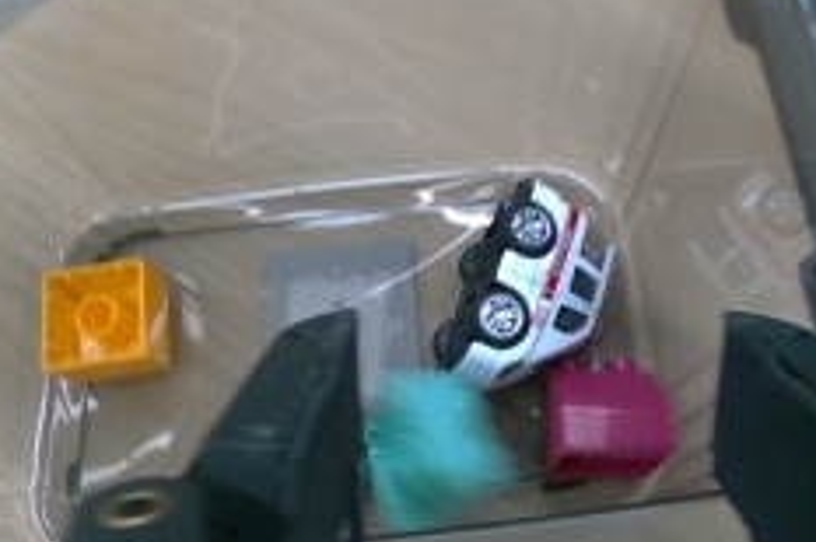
If I want a cropped picture showing the orange brick at (106, 319) without the white toy car, should I cut from the right or left side?

right

If you nudge a selection box from the white toy car to the orange brick at (106, 319) on this image using arrow keys, do you press right or left?

left

Suppose the wrist-camera picture is spun 180 degrees. Of the orange brick at (106, 319) or the dark red brick at (604, 417), which ends up closer to the image's bottom?

the orange brick

